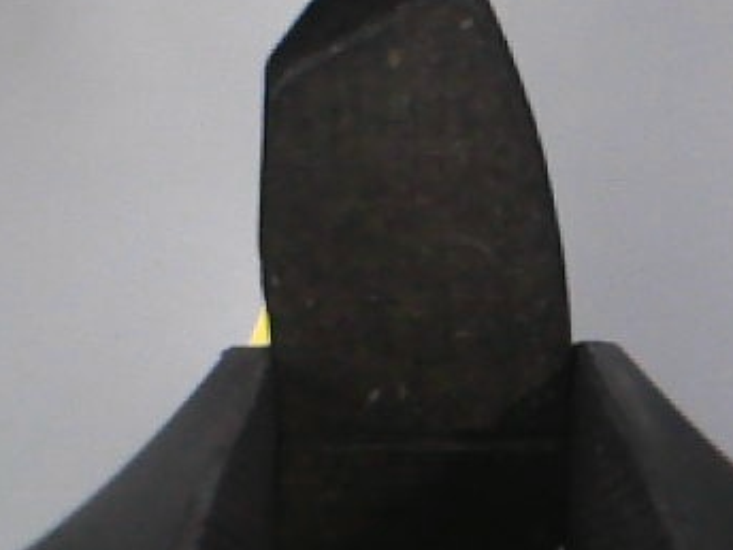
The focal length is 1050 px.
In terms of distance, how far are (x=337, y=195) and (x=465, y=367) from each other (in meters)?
0.026

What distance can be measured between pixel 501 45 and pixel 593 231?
61.07 inches

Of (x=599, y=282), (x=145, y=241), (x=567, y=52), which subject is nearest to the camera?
(x=599, y=282)

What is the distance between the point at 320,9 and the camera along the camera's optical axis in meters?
0.128

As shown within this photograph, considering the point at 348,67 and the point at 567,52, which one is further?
the point at 567,52

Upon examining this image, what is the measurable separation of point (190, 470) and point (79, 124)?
1.988m

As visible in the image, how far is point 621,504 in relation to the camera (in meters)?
0.103

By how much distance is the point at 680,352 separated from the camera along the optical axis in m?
1.441

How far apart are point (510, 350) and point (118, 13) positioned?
7.619 ft

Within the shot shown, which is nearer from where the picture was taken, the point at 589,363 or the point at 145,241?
the point at 589,363

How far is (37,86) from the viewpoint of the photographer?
211.6 cm

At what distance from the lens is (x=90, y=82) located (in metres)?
2.106

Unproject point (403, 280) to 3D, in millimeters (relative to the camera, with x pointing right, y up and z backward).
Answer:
(4, -1, -126)

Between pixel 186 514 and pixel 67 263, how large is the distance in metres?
1.676

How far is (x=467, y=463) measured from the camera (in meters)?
0.129

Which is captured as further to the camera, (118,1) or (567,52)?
(118,1)

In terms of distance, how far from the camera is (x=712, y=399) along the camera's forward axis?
4.529ft

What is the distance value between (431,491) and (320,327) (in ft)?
0.078

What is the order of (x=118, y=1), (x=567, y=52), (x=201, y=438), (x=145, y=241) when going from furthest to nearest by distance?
(x=118, y=1)
(x=567, y=52)
(x=145, y=241)
(x=201, y=438)

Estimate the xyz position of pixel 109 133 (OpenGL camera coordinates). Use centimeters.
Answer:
(-47.6, 26.4, -196.0)

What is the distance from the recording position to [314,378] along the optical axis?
0.128 meters

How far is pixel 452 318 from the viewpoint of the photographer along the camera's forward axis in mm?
126

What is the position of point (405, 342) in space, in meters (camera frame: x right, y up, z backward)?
(0.005, -0.008, -0.127)
